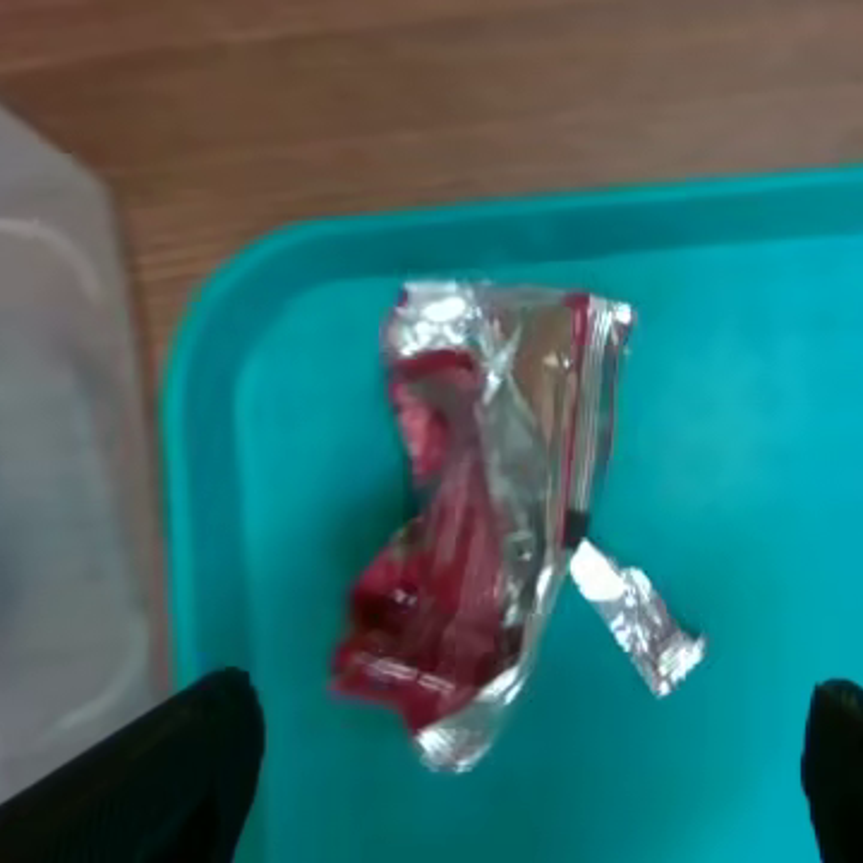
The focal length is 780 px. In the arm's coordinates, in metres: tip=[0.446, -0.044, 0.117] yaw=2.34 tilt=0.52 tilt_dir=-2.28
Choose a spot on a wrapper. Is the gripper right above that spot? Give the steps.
Wrapper: pixel (485, 507)
Going straight down, the gripper lands at: (550, 598)
Error right in the picture ~ -0.015 m
Error up in the picture ~ 0.022 m
Picture right, in the arm's axes = (cos(yaw), sin(yaw)) = (cos(2.34), sin(2.34)) = (-0.696, 0.718)
Picture up, in the arm's axes = (-sin(yaw), cos(yaw)) = (-0.718, -0.696)
Move = error right * picture right + error up * picture up = -0.015 * (-0.696, 0.718) + 0.022 * (-0.718, -0.696) = (-0.005, -0.026) m
Goal = tip + move = (0.446, -0.044) + (-0.005, -0.026) = (0.441, -0.070) m
Distance to move = sqrt((-0.005)**2 + (-0.026)**2) = 0.026 m
Lined up (within 0.02 m)? 0.026 >= 0.02, so no
